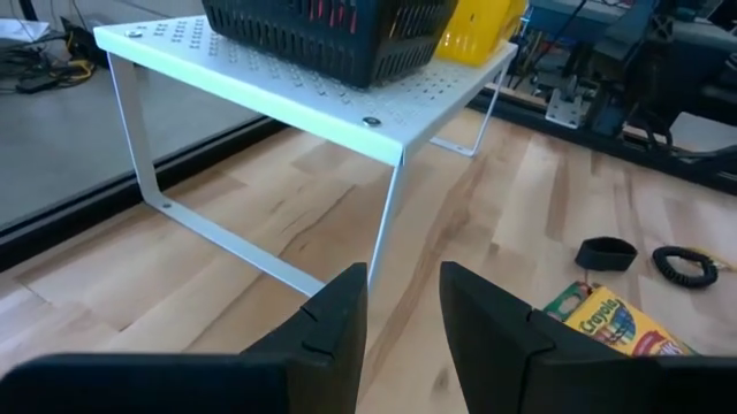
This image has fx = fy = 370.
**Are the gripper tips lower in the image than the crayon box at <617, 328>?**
No.

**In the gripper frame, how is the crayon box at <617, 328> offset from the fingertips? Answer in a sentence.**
You'd move 6.6 inches to the right, 4.6 inches down and 5.0 inches forward.

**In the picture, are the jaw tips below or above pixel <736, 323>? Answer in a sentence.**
The jaw tips appear above pixel <736, 323> in the picture.

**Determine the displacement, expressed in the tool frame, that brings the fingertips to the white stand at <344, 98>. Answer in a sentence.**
Shift 1.0 inches to the left, 1.7 inches up and 4.4 inches forward.

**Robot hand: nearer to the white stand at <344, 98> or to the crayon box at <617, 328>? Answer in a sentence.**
For the white stand at <344, 98> versus the crayon box at <617, 328>, the item nearer the tool tip is the white stand.

